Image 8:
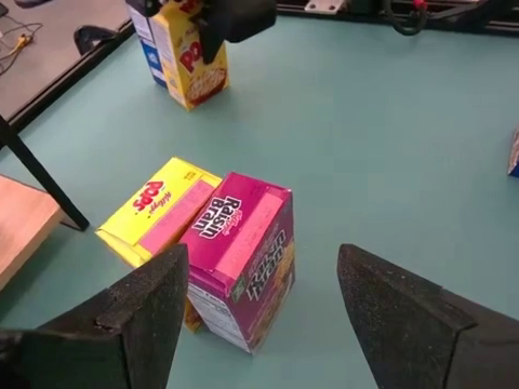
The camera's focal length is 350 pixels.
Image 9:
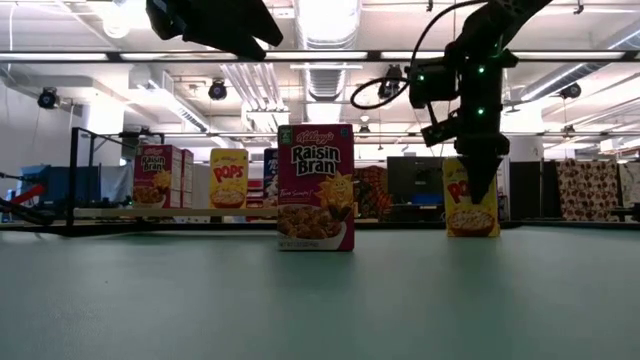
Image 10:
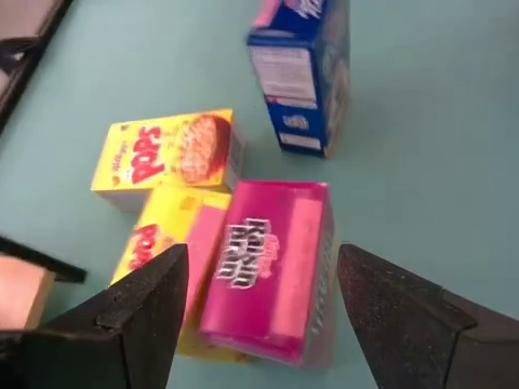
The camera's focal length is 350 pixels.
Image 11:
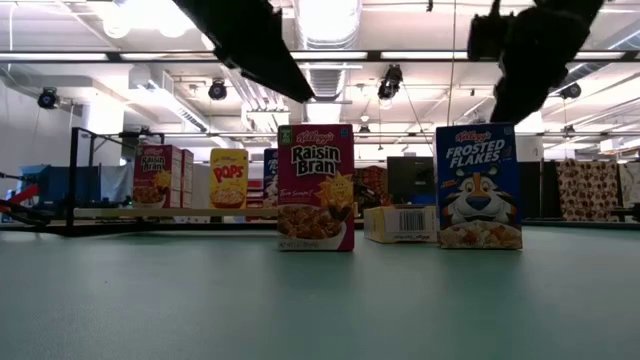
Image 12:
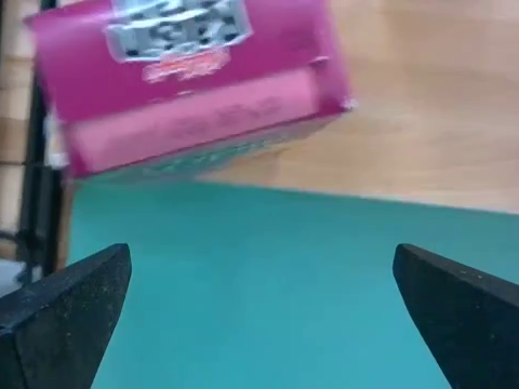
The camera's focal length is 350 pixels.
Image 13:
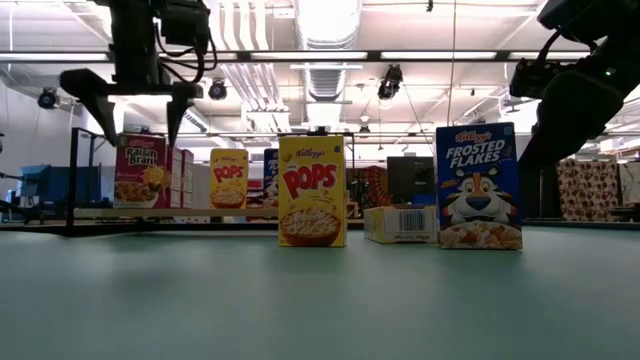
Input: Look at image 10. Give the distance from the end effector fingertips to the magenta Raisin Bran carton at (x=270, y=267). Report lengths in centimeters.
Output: 2.9 cm.
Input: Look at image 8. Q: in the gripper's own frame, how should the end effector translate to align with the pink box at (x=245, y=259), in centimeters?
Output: Left 0.3 cm / down 3.6 cm.
